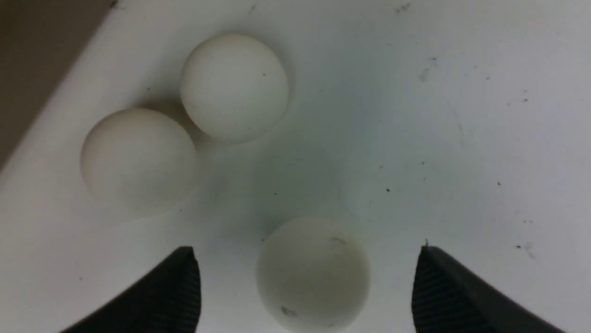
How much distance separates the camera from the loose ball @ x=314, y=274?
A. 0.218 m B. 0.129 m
B.

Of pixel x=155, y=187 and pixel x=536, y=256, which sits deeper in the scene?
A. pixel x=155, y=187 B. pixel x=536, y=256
B.

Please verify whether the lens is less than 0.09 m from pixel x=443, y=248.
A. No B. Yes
A.

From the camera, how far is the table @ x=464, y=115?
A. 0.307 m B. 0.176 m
B.

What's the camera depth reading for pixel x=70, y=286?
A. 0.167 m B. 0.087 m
A.

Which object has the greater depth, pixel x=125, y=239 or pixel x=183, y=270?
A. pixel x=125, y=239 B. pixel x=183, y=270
A.

